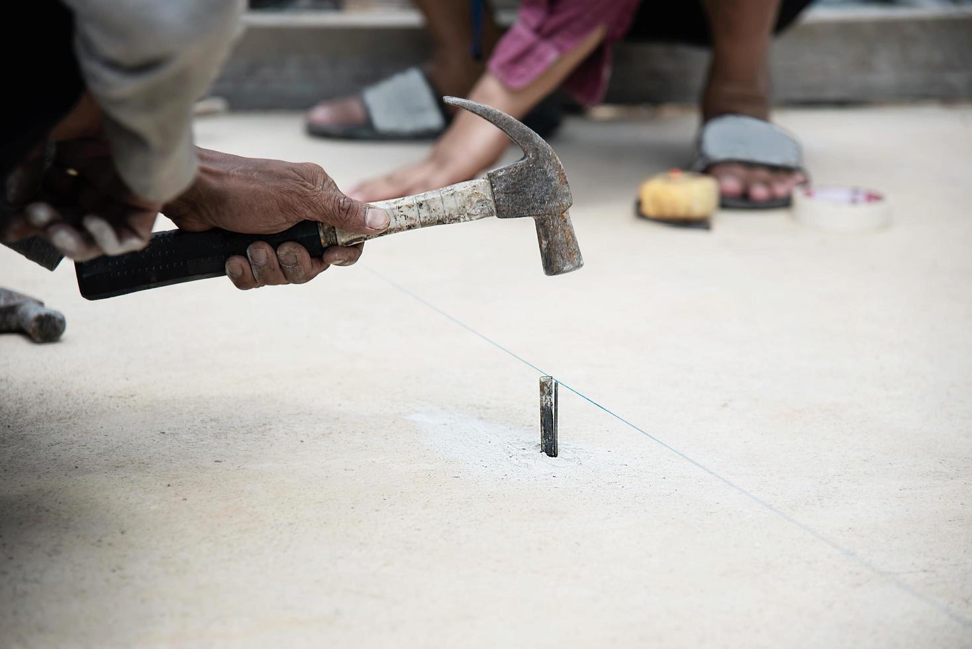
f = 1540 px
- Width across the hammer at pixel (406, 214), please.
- approx. 0.105 meters
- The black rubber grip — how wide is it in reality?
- approx. 0.034 meters
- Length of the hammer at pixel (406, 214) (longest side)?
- approx. 0.332 meters
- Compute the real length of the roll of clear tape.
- approx. 0.094 meters
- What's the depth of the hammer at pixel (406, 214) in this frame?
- approx. 1.027 meters
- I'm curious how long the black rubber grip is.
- approx. 0.162 meters
